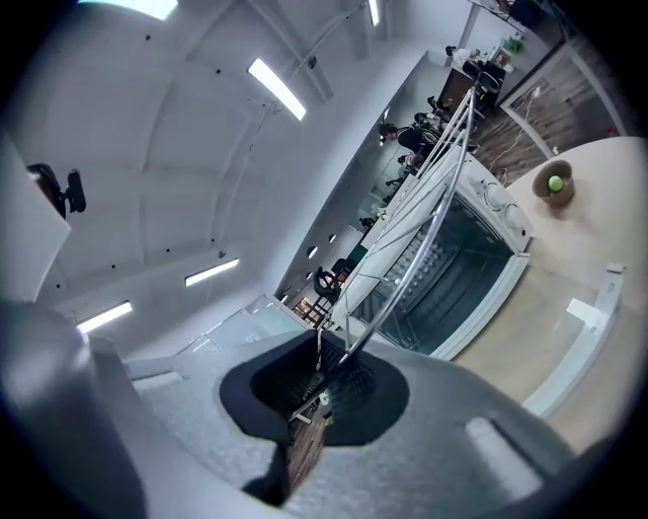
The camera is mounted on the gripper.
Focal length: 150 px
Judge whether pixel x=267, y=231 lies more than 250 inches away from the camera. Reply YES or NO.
NO
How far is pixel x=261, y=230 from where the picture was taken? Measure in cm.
~397.8 centimeters
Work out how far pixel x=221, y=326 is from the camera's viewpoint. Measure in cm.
~299.6 centimeters
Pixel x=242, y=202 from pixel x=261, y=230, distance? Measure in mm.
~969 millimeters
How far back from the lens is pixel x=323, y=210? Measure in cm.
~351.9 centimeters
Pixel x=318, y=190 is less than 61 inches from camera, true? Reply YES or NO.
NO
